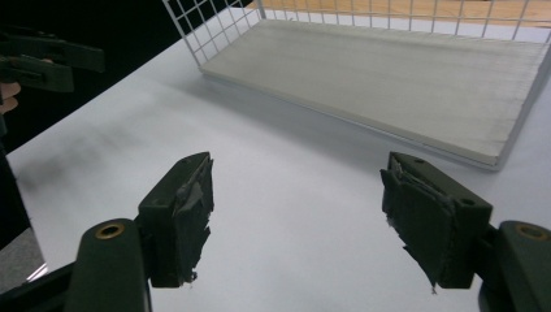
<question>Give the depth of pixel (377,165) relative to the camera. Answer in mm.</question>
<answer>249 mm</answer>
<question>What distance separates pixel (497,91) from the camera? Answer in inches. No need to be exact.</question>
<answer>10 in</answer>
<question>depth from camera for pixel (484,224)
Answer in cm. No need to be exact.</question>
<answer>6 cm</answer>
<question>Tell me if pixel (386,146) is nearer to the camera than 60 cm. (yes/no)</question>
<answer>yes</answer>
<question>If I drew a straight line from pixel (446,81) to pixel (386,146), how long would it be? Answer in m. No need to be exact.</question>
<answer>0.09 m</answer>
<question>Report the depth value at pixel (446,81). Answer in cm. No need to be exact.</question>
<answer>27 cm</answer>
